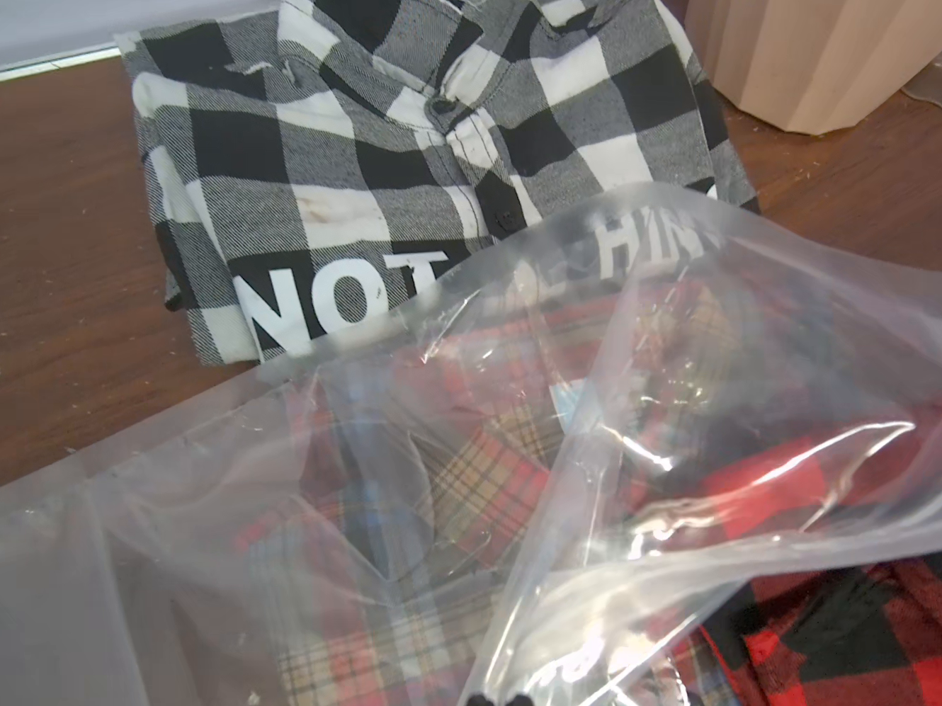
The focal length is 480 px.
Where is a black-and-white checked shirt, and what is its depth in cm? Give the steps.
Position in the image: (367, 127)
Endpoints: (151, 212), (682, 31)
Size in pixels = sqrt((682 - 151)^2 + (212 - 31)^2) = 561 px
Physical size ≈ 29.2 cm
Distance = focal length * physical size / size in pixels = 480 * 29.2 / 561 = 25.0 cm
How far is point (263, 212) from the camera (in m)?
0.21
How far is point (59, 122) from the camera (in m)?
0.26
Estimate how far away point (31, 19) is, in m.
0.27
